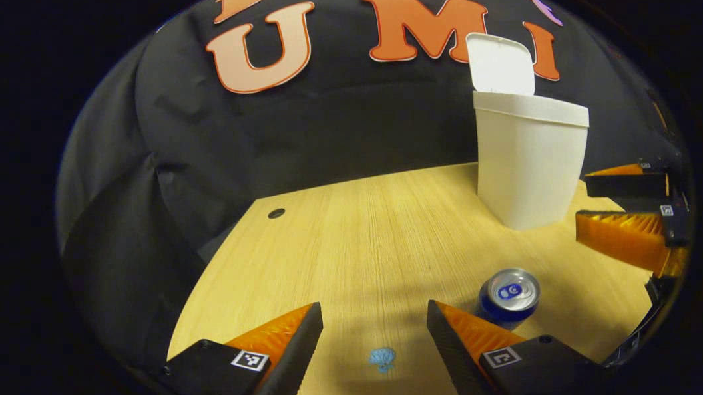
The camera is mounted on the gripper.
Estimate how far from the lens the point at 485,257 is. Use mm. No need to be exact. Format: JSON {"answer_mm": 248}
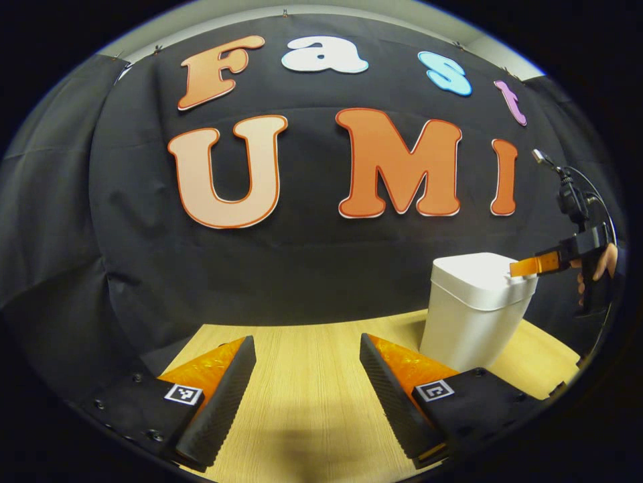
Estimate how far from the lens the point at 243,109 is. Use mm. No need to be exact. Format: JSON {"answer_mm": 395}
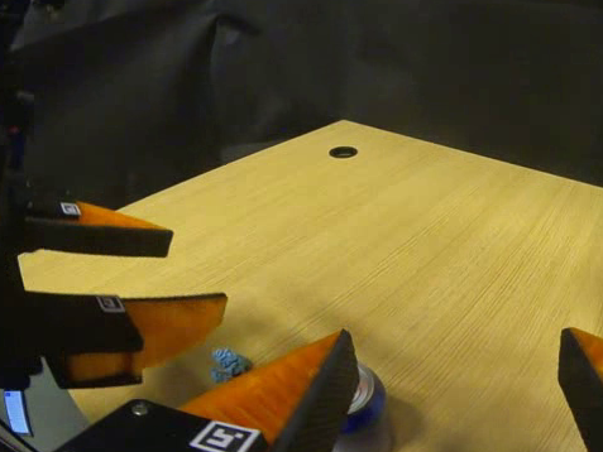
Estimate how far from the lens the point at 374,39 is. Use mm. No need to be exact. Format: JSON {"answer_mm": 618}
